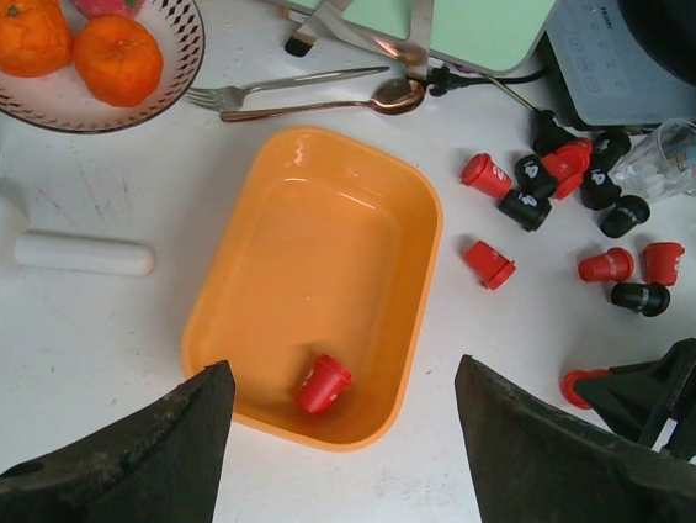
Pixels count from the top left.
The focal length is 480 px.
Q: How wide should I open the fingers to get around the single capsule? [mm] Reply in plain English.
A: My estimate is 29 mm.
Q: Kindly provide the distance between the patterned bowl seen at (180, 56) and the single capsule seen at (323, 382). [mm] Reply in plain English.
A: About 323 mm apart.
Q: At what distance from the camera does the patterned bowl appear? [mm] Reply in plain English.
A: About 441 mm.
